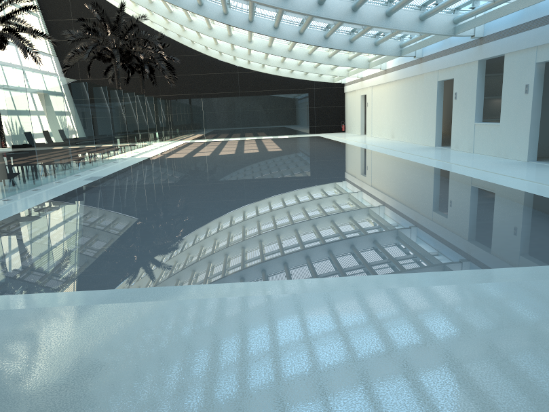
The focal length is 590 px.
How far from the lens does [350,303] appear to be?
4396 mm

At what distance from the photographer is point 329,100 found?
42.4 m

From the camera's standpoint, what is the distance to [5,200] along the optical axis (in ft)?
38.9

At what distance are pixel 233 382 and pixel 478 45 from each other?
1718 centimetres

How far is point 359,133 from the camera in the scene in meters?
37.3

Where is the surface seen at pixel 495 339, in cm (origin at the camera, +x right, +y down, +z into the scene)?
(136, 81, 355)

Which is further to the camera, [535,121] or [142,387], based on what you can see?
[535,121]

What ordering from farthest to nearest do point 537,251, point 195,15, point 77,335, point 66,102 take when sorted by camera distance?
point 195,15 > point 66,102 > point 537,251 > point 77,335

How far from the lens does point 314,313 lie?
13.8ft

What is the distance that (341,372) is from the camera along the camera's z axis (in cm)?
316

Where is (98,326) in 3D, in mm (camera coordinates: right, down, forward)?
(-1251, 848, 4123)

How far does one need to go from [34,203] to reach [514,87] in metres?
11.9

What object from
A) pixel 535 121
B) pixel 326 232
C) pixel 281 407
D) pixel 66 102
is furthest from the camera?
pixel 66 102

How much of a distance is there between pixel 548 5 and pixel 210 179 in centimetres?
850

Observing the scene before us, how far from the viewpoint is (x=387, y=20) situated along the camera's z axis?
17.6 meters

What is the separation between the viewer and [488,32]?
17359 millimetres

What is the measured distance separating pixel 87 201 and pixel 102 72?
32133 mm

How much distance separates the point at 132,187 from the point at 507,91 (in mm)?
9925

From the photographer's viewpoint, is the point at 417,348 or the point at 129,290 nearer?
the point at 417,348

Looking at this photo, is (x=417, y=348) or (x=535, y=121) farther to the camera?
(x=535, y=121)

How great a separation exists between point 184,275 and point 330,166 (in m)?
11.5

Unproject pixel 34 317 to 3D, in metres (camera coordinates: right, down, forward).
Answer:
(-1.81, 0.84, 4.37)

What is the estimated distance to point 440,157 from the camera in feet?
57.7
